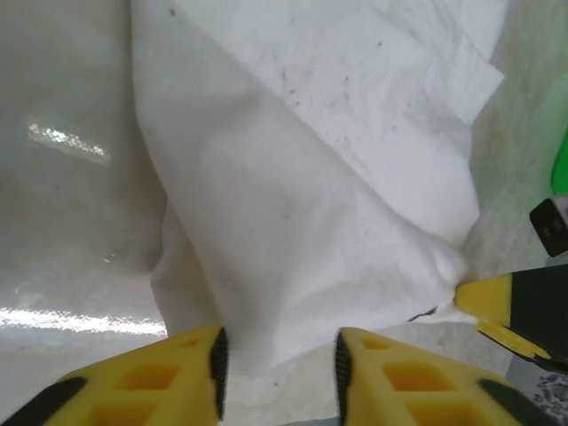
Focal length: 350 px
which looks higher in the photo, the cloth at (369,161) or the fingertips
the cloth at (369,161)
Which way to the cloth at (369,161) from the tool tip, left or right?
right
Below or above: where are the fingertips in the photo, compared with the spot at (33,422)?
above
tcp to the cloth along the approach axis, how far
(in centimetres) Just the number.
13.2
